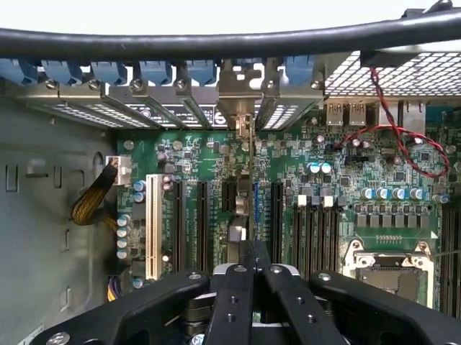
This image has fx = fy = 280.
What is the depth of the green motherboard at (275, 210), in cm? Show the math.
Actual size ~ 28.3 cm
Opposite edges: (118, 210), (456, 210)
Apparent size = 456 - 118 = 338 px
Depth = focal length * actual size / apparent size = 280 * 28.3 / 338 = 23.4 cm
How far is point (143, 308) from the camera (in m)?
0.09
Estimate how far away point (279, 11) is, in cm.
8.6
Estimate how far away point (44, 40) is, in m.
0.09
